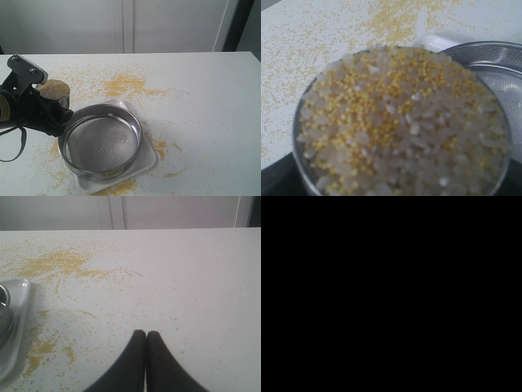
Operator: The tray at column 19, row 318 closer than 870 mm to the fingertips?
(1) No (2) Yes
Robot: 2
